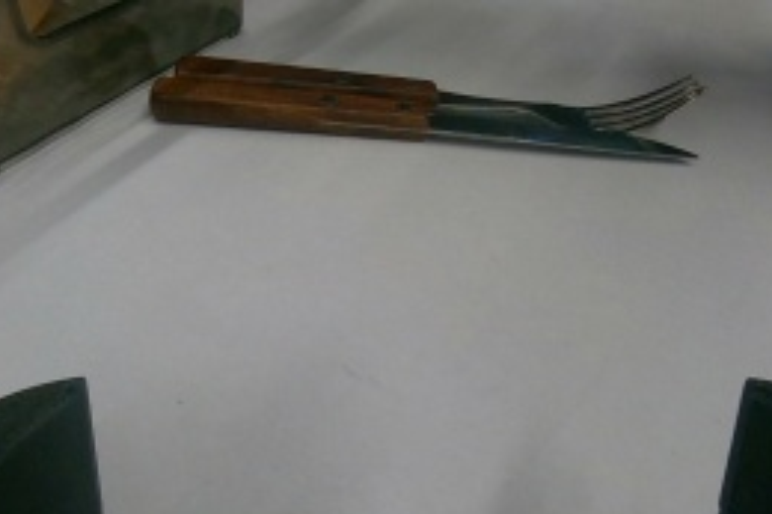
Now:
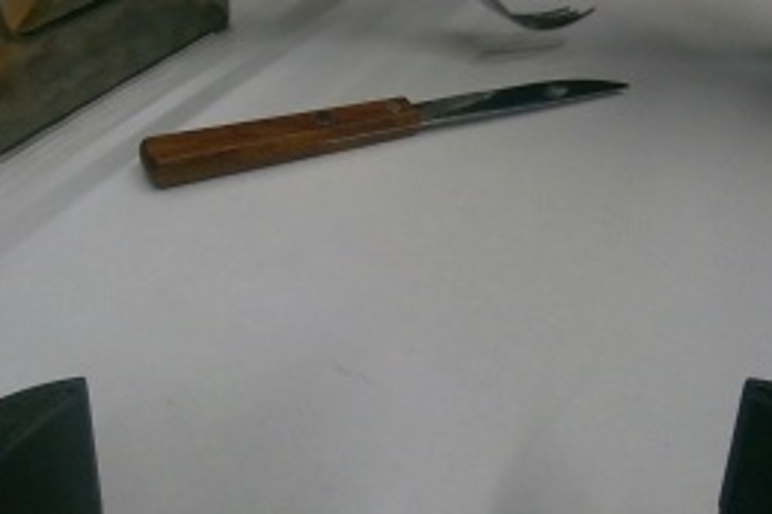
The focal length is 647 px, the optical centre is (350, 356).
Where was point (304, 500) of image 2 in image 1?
[311, 501]
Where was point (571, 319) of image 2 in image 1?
[578, 326]
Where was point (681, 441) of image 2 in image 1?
[687, 448]
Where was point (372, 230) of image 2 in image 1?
[381, 235]
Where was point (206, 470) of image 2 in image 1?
[214, 470]
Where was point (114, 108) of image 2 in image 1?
[127, 111]
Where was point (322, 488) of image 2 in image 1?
[329, 489]
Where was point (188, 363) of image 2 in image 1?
[198, 364]
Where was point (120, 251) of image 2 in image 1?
[132, 251]
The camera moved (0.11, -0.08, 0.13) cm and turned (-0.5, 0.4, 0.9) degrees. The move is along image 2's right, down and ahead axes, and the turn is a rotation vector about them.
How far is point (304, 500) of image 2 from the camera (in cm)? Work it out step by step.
In image 1: (311, 501)
Lens distortion: small
Corrected for the turn = (311, 501) rotated by (0.5, -0.4, -0.9) degrees = (309, 496)
Disparity in x = 309 - 304 = 5 px, too small to triangulate
Estimated depth ~ 14.1 cm
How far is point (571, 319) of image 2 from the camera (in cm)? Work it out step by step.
In image 1: (578, 326)
Lens distortion: small
Corrected for the turn = (578, 326) rotated by (0.5, -0.4, -0.9) degrees = (572, 317)
Disparity in y = 317 - 319 = -2 px, too small to triangulate
Estimated depth ~ 18.5 cm
